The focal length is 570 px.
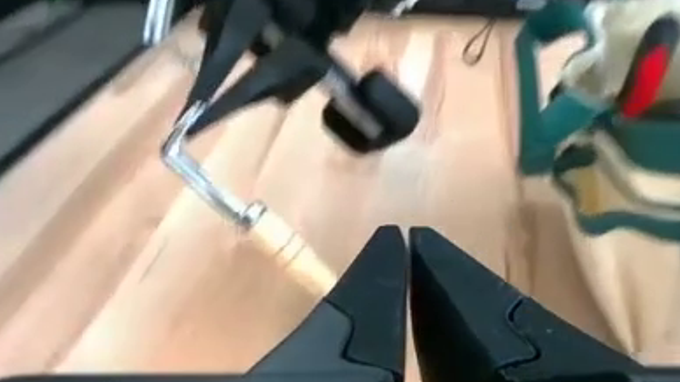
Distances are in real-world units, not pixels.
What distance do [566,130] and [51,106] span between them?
0.46 m

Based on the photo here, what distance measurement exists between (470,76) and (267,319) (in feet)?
1.07

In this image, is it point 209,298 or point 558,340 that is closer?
point 558,340

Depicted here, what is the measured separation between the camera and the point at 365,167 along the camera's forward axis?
42.5 centimetres

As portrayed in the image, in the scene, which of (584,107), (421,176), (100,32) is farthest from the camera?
(100,32)

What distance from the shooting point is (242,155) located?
0.44 m

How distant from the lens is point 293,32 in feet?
1.02

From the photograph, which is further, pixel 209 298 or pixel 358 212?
pixel 358 212

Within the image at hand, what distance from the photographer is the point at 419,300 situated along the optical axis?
91mm

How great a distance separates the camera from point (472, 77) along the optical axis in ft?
1.75

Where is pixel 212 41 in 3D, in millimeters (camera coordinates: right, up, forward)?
(-67, 80, 298)

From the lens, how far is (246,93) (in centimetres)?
30.0

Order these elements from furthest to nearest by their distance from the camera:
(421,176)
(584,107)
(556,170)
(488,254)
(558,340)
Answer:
(421,176), (488,254), (556,170), (584,107), (558,340)

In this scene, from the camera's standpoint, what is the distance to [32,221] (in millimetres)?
386

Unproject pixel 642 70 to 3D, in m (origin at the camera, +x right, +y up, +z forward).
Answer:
(0.155, 0.062, 0.280)

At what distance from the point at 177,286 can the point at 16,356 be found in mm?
86

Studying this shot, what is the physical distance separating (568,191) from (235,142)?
282mm

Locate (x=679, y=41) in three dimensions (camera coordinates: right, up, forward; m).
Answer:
(0.176, 0.078, 0.283)

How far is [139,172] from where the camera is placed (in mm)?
426

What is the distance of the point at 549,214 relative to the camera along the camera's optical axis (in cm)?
37.4

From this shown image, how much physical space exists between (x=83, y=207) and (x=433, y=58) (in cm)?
35.5

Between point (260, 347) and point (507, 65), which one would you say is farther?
point (507, 65)

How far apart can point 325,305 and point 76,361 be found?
272 millimetres
